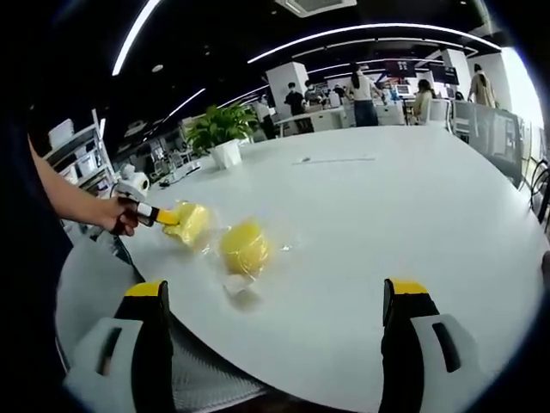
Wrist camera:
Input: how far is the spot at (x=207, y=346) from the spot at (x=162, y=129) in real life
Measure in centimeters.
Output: 639.1
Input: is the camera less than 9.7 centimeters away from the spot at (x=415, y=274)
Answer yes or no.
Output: no
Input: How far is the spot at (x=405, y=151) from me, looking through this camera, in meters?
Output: 0.482
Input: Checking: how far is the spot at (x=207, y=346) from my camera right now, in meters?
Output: 0.153
